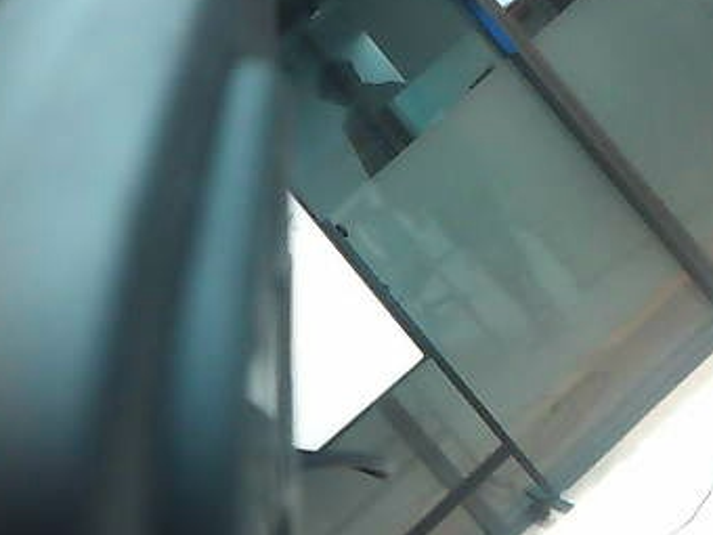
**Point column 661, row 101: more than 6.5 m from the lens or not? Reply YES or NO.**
NO

